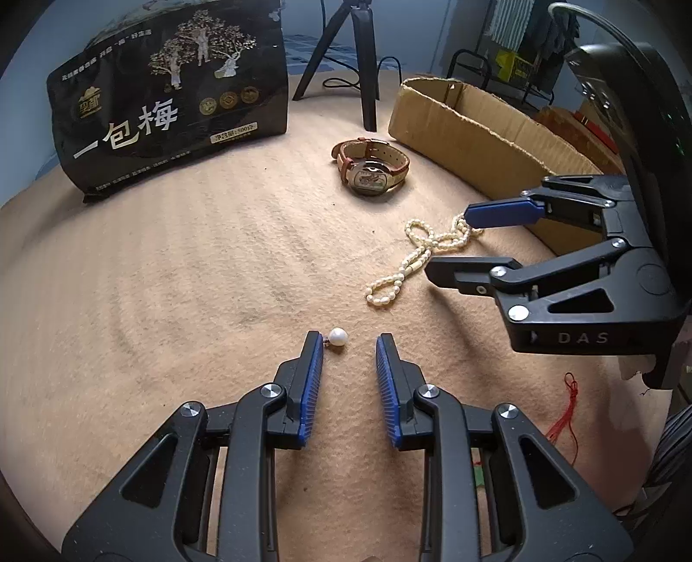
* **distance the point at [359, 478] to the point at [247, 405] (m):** 0.067
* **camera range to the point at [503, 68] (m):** 1.317
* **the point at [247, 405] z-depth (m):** 0.069
